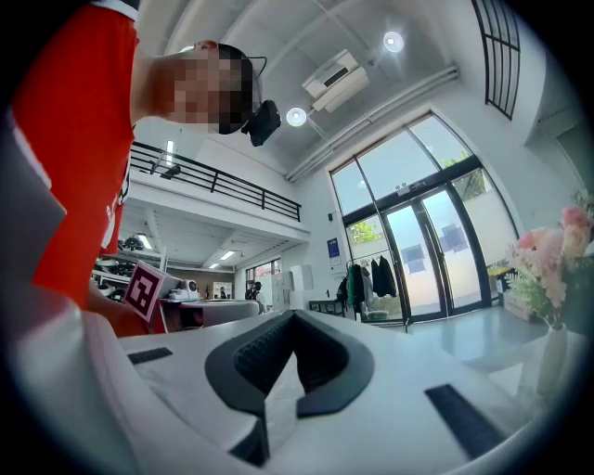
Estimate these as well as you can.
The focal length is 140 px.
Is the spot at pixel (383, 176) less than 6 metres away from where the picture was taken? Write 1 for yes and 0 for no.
1

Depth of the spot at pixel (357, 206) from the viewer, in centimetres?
351.1 centimetres

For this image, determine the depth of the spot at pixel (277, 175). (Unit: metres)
4.533 metres

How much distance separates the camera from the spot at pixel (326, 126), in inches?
154.6 inches

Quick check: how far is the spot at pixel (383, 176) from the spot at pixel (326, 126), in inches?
102.0 inches

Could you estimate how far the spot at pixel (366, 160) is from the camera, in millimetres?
3541 millimetres

